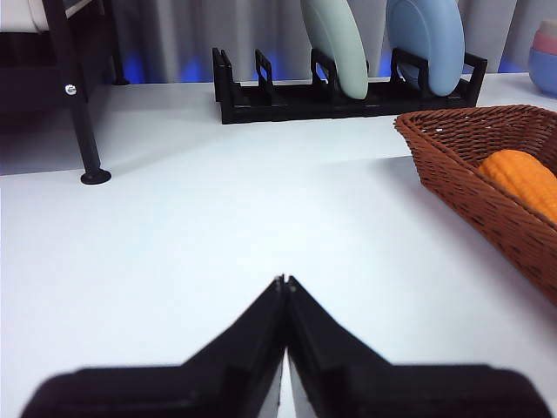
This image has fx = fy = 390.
<question>In this picture, how far from the camera is the basket at pixel 487,191? Tell me briefly.</question>
<answer>30.4 centimeters.</answer>
<question>Looking at this photo, would you say the point at 526,95 is nearer to the camera than the corn at pixel 522,179? Reply YES or NO.</question>
<answer>NO.</answer>
<question>What's the camera depth reading for the point at 16,348? Tell me briefly.</question>
<answer>Around 23.7 centimeters.</answer>
<question>Depth to the point at 209,272, please. Tell me briefly.</question>
<answer>Roughly 29.9 centimeters from the viewpoint.</answer>
<question>Find the distance between the point at 212,246 and the camera. Tell me briefly.</question>
<answer>The point at 212,246 sits about 32.5 centimeters away.</answer>
